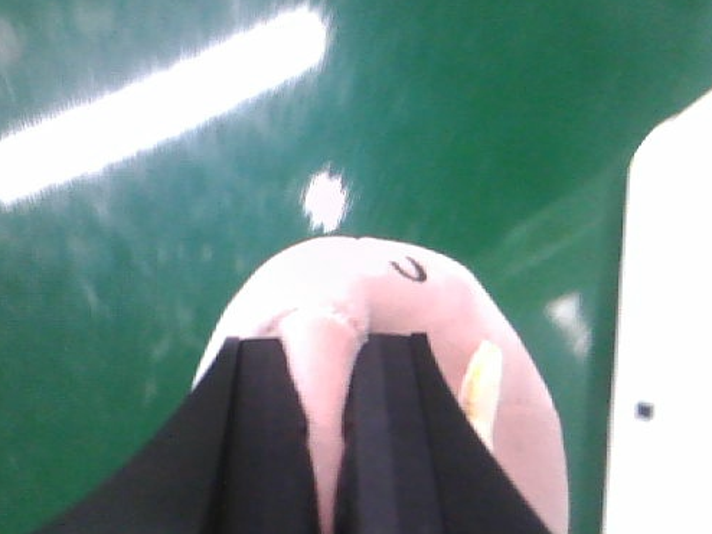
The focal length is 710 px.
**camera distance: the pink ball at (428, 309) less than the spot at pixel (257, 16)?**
Yes.

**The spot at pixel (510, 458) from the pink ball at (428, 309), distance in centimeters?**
It's about 3.2 centimetres.

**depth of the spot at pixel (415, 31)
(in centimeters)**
29.2 centimetres or so.

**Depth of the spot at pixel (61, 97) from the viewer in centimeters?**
Approximately 25.8 centimetres.

